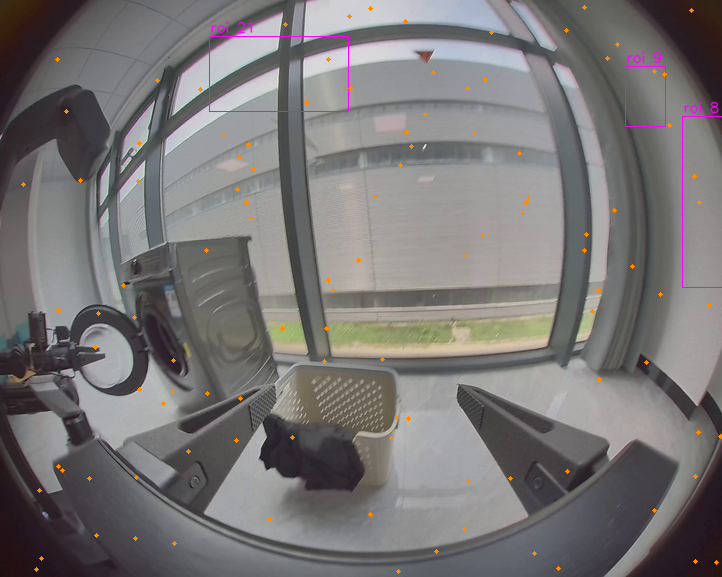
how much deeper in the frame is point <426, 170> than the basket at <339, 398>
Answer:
Approximately 148 millimeters.
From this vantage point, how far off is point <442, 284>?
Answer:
Approximately 958 millimeters.
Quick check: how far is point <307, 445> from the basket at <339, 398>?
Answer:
Approximately 307 millimeters.
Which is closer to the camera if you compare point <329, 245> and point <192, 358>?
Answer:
Point <192, 358>.
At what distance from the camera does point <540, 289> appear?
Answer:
Approximately 862 millimeters.
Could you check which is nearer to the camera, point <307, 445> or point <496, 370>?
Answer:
Point <307, 445>.
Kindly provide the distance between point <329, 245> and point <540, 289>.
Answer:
Approximately 1207 millimeters.
